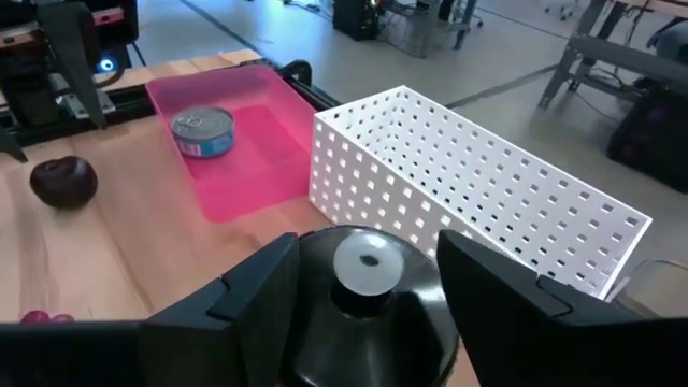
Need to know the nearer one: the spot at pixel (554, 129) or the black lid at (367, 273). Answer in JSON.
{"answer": "black lid at (367, 273)"}
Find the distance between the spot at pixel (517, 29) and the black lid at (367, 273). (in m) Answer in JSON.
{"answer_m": 5.17}
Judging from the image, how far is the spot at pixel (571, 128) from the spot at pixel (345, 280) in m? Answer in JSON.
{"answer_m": 3.02}
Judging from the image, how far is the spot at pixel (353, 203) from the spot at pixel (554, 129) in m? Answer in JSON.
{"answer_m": 2.67}
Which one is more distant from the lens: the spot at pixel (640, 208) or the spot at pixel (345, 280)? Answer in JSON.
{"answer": "spot at pixel (640, 208)"}
